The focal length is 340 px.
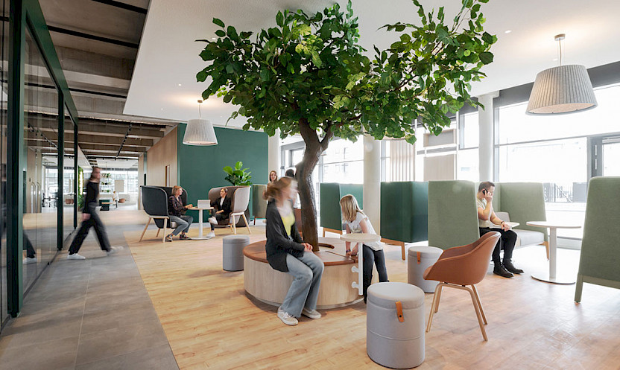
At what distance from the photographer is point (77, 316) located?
2871 millimetres

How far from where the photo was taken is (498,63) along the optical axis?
16.7 ft

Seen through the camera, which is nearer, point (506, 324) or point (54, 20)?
point (506, 324)

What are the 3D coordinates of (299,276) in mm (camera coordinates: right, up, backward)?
(-80, -731, -2727)

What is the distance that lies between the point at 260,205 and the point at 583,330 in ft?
25.8

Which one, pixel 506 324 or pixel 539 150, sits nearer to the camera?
pixel 506 324

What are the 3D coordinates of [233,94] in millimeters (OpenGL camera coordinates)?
(-634, 749, -2840)

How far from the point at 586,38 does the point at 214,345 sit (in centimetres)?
539

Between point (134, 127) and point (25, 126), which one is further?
point (134, 127)

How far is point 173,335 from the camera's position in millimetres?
2518

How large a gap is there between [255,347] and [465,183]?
3226 mm

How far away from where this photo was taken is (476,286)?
12.5 feet

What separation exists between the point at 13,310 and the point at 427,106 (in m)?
3.68

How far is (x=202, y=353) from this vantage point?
2234mm

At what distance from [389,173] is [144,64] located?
6779mm

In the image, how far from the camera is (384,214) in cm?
548

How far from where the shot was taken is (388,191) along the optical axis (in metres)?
5.45

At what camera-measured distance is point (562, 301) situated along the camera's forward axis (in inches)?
128

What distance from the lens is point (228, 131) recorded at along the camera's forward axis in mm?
10969

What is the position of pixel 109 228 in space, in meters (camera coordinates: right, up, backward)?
(-5.12, -1.13, -8.75)

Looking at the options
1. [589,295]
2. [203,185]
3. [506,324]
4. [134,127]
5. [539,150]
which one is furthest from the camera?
[134,127]

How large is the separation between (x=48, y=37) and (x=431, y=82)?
4.48 m

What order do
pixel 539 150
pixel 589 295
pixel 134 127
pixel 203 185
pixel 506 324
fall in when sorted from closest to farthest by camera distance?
pixel 506 324, pixel 589 295, pixel 539 150, pixel 203 185, pixel 134 127
